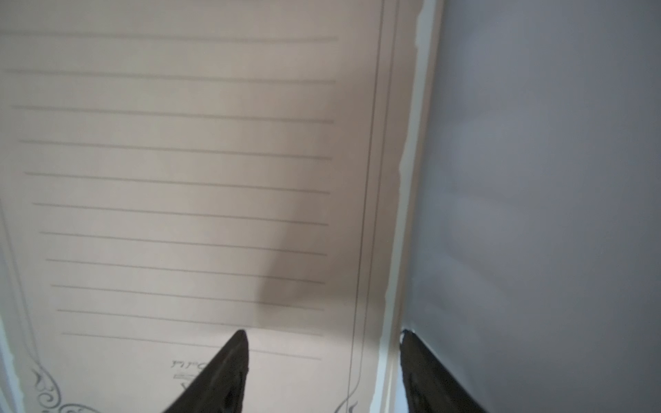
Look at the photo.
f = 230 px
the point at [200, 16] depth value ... 76 millimeters.
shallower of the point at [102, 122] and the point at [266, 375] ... The point at [102, 122].
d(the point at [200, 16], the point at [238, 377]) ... 116 millimeters.
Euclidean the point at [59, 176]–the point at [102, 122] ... 30 millimeters.
